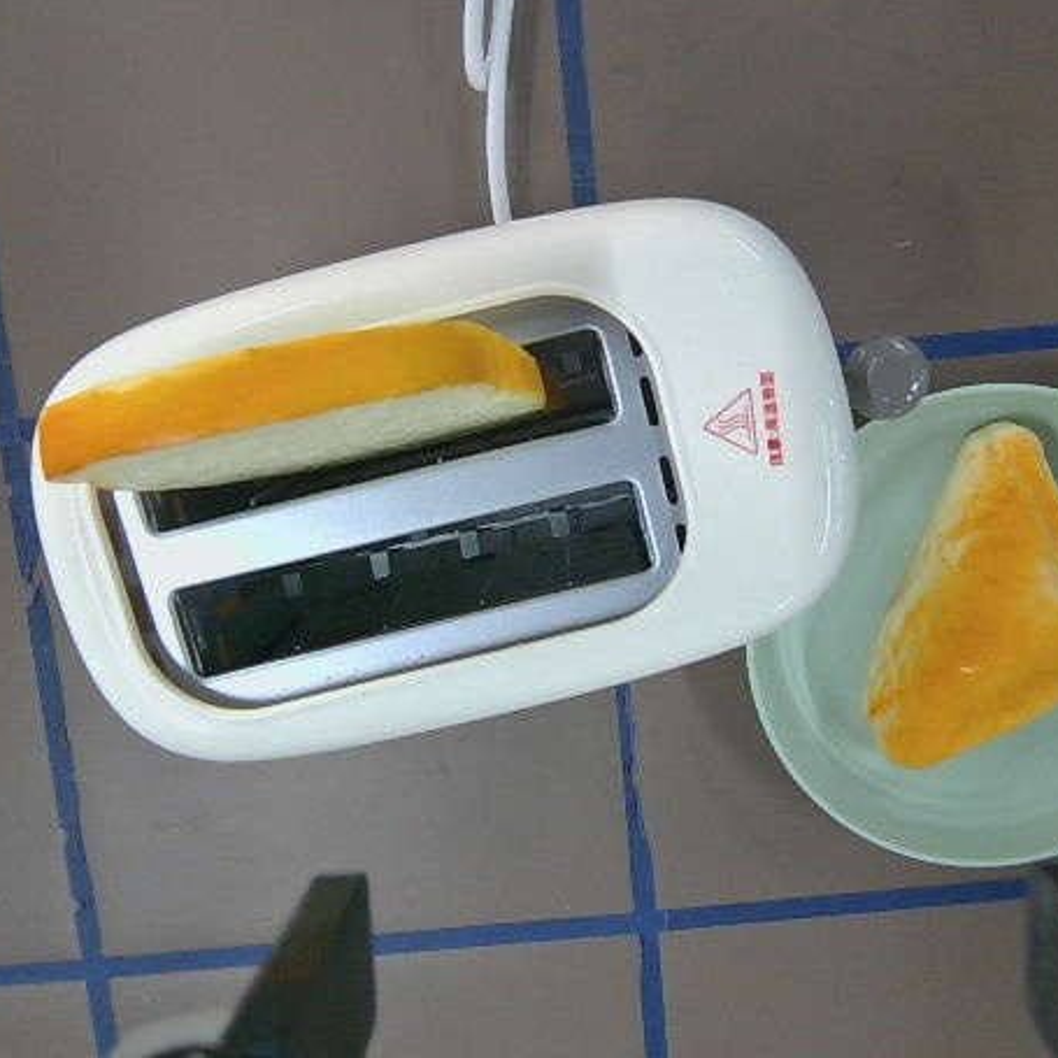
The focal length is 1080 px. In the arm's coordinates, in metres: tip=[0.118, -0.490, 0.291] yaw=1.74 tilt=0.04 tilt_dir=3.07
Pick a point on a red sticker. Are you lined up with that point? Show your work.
Red sticker: pixel (733, 426)
Spot straight below the gripper: (652, 674)
Error right in the image ≈ 0.022 m
Error up in the image ≈ 0.067 m
Image right, in the arm's axes = (cos(yaw), sin(yaw)) = (cos(1.74), sin(1.74)) = (-0.168, 0.986)
Image up, in the arm's axes = (-sin(yaw), cos(yaw)) = (-0.986, -0.168)
Move = error right × image right + error up × image up = 0.022 × (-0.168, 0.986) + 0.067 × (-0.986, -0.168) = (-0.070, 0.010) m
New position = tip + move = (0.118, -0.490) + (-0.070, 0.010) = (0.048, -0.480) m
Length of the move = √((-0.070)² + 0.010²) = 0.071 m
Lined up (within 0.02 m)? 0.071 ≥ 0.02, so no
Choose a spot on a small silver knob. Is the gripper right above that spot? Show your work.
Small silver knob: pixel (884, 373)
Spot straight below the gripper: (652, 674)
Error right in the image ≈ 0.068 m
Error up in the image ≈ 0.081 m
Image right, in the arm's axes = (cos(yaw), sin(yaw)) = (cos(1.74), sin(1.74)) = (-0.168, 0.986)
Image up, in the arm's axes = (-sin(yaw), cos(yaw)) = (-0.986, -0.168)
Move = error right × image right + error up × image up = 0.068 × (-0.168, 0.986) + 0.081 × (-0.986, -0.168) = (-0.091, 0.053) m
New position = tip + move = (0.118, -0.490) + (-0.091, 0.053) = (0.027, -0.437) m
Length of the move = √((-0.091)² + 0.053²) = 0.105 m
Lined up (within 0.02 m)? 0.105 ≥ 0.02, so no
